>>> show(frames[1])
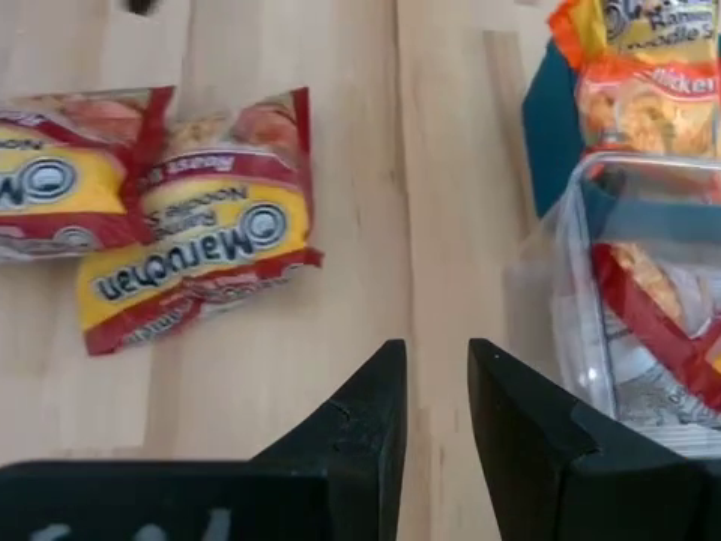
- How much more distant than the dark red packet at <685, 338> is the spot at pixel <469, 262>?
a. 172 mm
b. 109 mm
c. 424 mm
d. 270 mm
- b
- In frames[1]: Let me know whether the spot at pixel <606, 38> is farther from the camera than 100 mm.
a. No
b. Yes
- b
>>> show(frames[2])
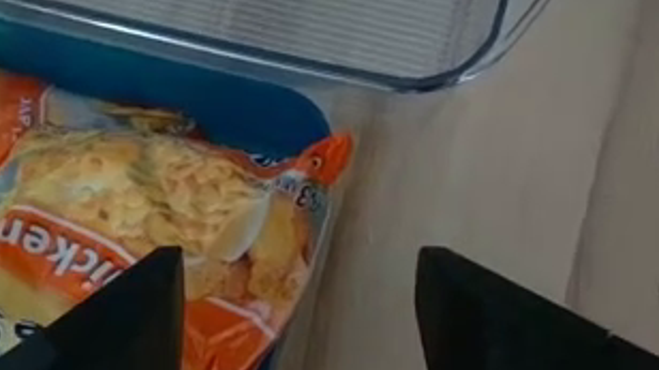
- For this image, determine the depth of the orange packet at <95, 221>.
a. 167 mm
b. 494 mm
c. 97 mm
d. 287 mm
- a
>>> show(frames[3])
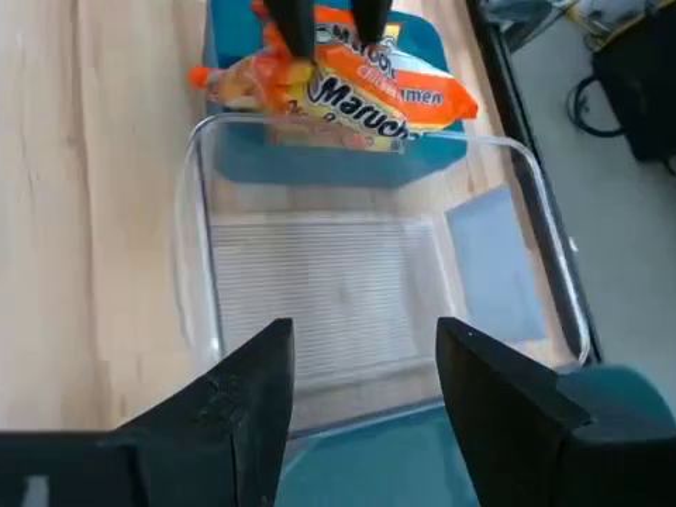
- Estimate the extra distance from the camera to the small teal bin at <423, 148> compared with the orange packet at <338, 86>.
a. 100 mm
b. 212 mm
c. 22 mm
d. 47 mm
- a
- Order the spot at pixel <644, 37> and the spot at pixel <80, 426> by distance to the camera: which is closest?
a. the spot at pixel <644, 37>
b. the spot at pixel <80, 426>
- b
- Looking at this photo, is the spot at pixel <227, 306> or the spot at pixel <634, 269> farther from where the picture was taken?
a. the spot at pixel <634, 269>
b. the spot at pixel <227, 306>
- a
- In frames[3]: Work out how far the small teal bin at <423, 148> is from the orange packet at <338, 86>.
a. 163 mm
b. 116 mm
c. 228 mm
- b
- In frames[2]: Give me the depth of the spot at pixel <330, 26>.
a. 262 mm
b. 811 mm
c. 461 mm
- a
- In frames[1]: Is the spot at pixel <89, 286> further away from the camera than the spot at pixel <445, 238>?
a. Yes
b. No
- b
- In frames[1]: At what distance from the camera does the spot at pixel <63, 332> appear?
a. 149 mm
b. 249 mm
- b
